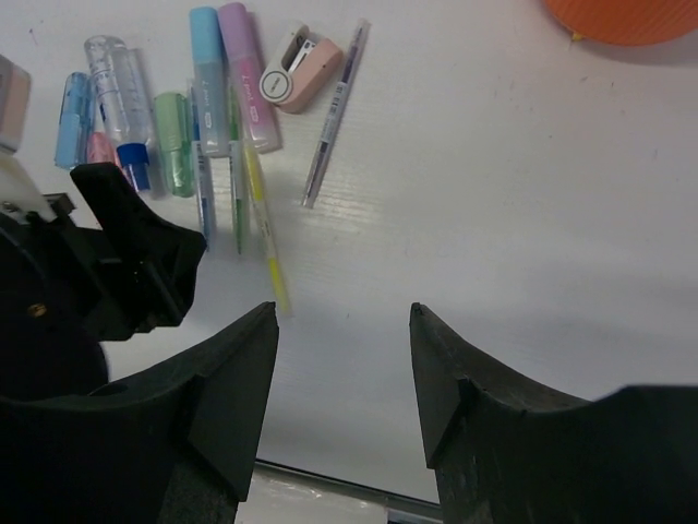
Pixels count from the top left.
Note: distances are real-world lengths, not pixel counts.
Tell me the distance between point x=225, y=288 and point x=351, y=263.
111 millimetres
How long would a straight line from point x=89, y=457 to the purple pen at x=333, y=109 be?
317 millimetres
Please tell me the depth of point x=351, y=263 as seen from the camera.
346 millimetres
